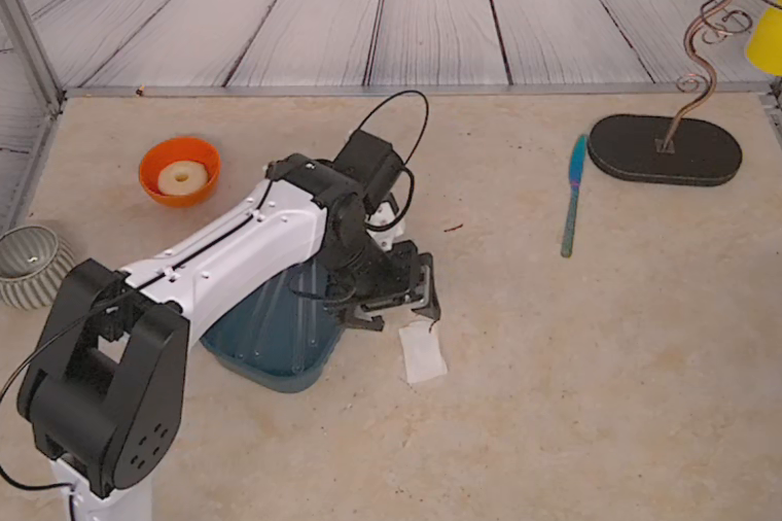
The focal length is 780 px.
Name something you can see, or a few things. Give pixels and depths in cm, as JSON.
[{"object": "white wiping cloth", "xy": [421, 353], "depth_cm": 92.9}, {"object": "grey striped ceramic mug", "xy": [11, 271], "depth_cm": 100.8}, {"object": "cream ring donut", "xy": [176, 177], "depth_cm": 107.7}, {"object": "black metal scroll stand", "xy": [676, 148], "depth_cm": 113.3}]
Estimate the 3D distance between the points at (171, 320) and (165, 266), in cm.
5.5
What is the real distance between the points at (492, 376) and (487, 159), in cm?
34.8
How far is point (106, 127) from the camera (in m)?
1.215
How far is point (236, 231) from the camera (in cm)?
58.5
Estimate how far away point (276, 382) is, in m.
0.902
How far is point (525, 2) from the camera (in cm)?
115.6
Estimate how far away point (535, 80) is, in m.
1.265
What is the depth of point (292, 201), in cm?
63.6
